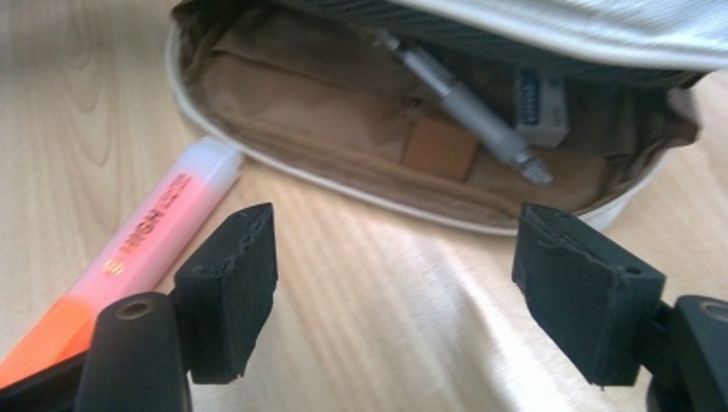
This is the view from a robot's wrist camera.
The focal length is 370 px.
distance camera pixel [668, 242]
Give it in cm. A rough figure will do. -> ~14 centimeters.
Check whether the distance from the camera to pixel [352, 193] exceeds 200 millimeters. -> No.
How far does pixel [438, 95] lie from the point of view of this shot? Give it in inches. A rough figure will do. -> ~6 inches.
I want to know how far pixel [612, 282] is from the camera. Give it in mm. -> ~66 millimeters.
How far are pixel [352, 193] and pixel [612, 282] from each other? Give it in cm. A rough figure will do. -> ~10 centimeters.
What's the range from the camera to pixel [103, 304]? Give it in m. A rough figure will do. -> ~0.13 meters.
